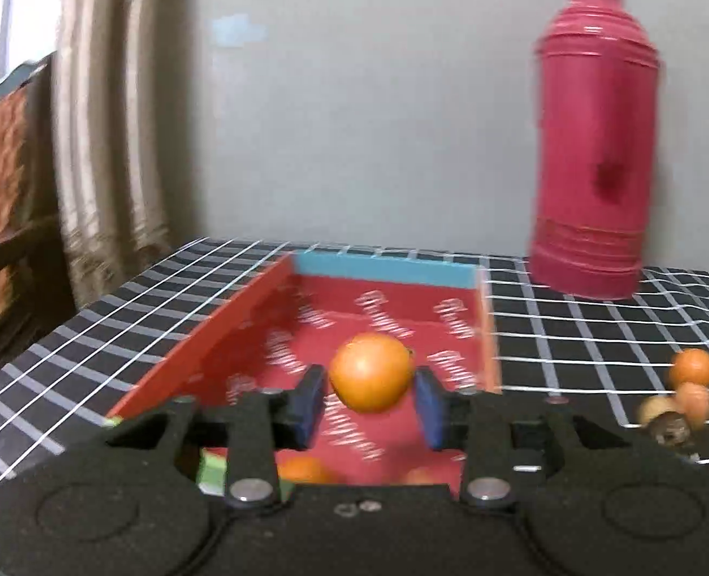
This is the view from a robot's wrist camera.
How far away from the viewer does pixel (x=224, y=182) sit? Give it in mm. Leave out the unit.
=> 625
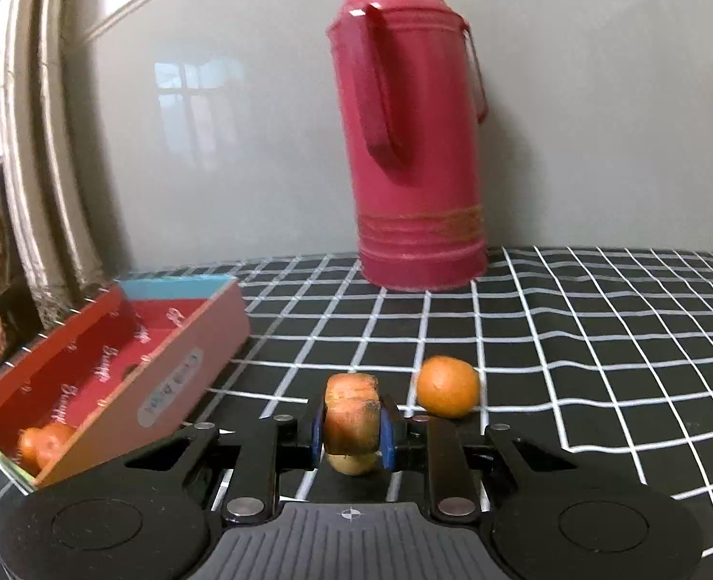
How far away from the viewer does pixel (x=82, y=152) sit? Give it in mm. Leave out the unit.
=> 571
